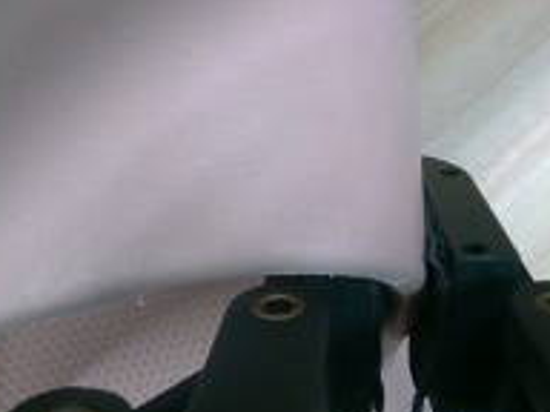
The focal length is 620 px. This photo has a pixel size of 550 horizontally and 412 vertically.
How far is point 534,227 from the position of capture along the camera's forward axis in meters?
0.194

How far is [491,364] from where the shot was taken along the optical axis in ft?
0.275

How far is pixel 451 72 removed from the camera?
190mm

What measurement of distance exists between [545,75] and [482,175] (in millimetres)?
38

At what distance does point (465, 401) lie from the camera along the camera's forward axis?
0.086 metres

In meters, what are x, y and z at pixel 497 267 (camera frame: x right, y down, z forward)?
(0.030, 0.008, 0.080)

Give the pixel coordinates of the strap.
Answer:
(121, 98)

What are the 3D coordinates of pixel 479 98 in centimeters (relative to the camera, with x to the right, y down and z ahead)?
(6.5, -3.4, 19.1)

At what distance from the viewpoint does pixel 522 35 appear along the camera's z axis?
19.1 centimetres

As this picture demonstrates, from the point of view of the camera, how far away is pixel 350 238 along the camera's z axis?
0.089m

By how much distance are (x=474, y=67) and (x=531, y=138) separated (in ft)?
0.097

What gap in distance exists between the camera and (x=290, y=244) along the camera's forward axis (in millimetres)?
88

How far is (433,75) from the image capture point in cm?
19.0

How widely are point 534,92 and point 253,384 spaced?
0.531ft
